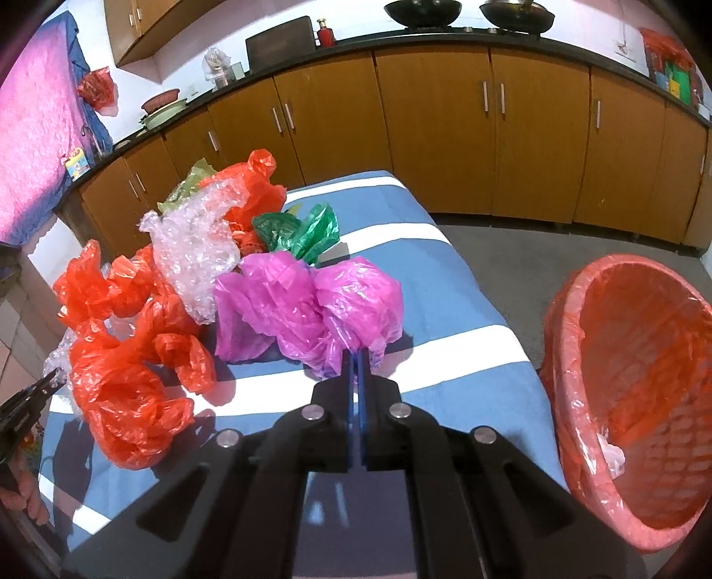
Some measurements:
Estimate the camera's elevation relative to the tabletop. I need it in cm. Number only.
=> 14.8
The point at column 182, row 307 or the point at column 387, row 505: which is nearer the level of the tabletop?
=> point at column 387, row 505
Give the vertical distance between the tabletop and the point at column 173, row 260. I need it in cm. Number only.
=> 7.5
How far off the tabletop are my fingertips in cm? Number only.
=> 3.2
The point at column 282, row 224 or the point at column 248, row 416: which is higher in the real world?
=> point at column 282, row 224
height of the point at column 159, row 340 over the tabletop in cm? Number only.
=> 5.1
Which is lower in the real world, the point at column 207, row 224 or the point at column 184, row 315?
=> point at column 184, row 315
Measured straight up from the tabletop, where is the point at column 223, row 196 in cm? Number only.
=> 9.6
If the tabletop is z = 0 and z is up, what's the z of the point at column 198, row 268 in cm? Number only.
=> 6.9
